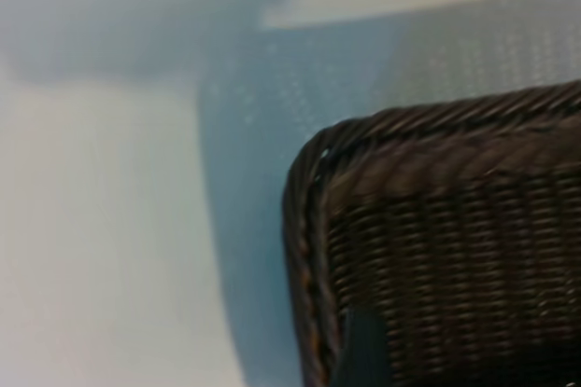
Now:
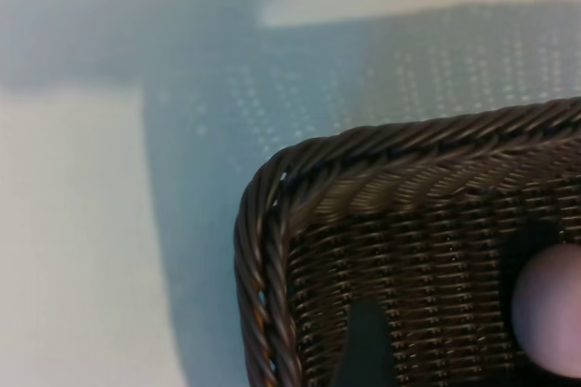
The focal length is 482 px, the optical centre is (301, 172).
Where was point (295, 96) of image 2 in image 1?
[332, 87]
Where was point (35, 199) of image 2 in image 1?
[103, 181]
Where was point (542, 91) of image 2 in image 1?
[570, 77]
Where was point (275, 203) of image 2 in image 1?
[317, 177]
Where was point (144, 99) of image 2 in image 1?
[196, 91]
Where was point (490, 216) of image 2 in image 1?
[520, 198]
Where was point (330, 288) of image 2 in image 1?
[367, 265]
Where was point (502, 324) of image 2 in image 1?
[532, 302]
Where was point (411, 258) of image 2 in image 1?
[444, 238]
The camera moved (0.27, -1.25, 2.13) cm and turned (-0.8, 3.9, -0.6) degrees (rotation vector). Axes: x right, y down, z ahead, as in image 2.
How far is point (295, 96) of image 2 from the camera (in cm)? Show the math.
Match in image 1: (332, 87)
Lens distortion: small
Corrected for the turn = (332, 87) rotated by (0.8, -3.9, 0.6) degrees = (300, 80)
Disparity in y = 80 - 96 = -16 px
Pixels from centre = 80 - 172 = -92 px
Depth = (focal length * move down - pixels from centre * move ahead) / disparity = (482 * (-1.25) - (-92) * 2.13) / (-16) = (-602.5 - (-195.96)) / (-16) = -406.54 / (-16) = 25.4 cm
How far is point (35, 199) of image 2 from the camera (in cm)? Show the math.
Match in image 1: (103, 181)
Lens distortion: small
Corrected for the turn = (103, 181) rotated by (0.8, -3.9, 0.6) degrees = (63, 172)
Disparity in x = 63 - 35 = 28 px
Pixels from centre = 63 - 301 = -238 px
Depth = (focal length * move right - pixels from centre * move ahead) / disparity = (482 * 0.27 - (-238) * 2.13) / 28 = (130.14 - (-506.94)) / 28 = 637.08 / 28 = 22.8 cm
